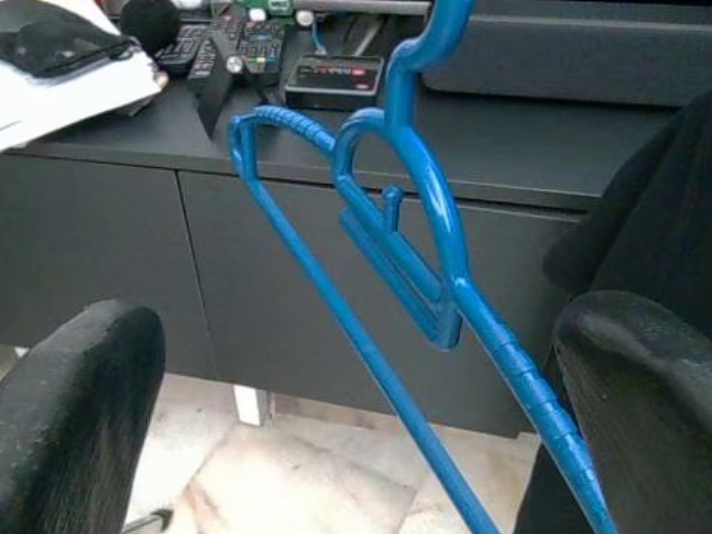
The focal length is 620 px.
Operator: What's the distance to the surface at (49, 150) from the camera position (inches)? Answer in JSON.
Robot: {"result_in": 23.3}
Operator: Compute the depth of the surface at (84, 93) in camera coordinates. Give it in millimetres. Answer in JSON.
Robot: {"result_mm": 602}
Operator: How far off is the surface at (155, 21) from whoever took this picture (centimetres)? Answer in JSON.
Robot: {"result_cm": 70.8}
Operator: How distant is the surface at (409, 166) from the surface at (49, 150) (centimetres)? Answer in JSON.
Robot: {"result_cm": 53.3}
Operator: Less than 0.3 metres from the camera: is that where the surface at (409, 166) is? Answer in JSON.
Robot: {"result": true}
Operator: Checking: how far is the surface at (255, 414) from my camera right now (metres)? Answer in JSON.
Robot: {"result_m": 0.974}
